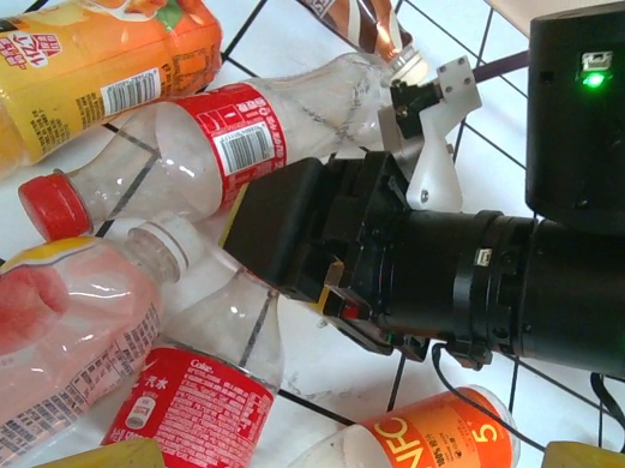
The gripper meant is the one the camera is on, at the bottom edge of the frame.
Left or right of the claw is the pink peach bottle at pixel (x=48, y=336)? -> Hmm, left.
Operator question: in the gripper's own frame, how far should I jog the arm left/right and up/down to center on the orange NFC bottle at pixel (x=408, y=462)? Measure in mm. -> The sideways and vertical offset from the gripper's axis to the orange NFC bottle at pixel (x=408, y=462) is 29 millimeters to the right and 105 millimeters down.
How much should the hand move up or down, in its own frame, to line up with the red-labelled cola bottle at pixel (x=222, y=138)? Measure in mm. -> The gripper's vertical error to the red-labelled cola bottle at pixel (x=222, y=138), expressed in its own frame, is 35 millimeters up.
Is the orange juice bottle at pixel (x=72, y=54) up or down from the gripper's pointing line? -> In the tool frame, the vertical direction toward the orange juice bottle at pixel (x=72, y=54) is up.
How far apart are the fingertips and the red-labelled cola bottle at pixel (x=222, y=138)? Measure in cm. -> I estimate 19.4 centimeters.
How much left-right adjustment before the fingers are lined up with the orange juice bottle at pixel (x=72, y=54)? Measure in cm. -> 13.0 centimeters to the left or so.
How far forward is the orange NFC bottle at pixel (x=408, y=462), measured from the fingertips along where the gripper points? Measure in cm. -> The orange NFC bottle at pixel (x=408, y=462): 10.1 centimeters.
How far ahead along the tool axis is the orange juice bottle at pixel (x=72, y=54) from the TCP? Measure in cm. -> Something like 17.5 centimeters.
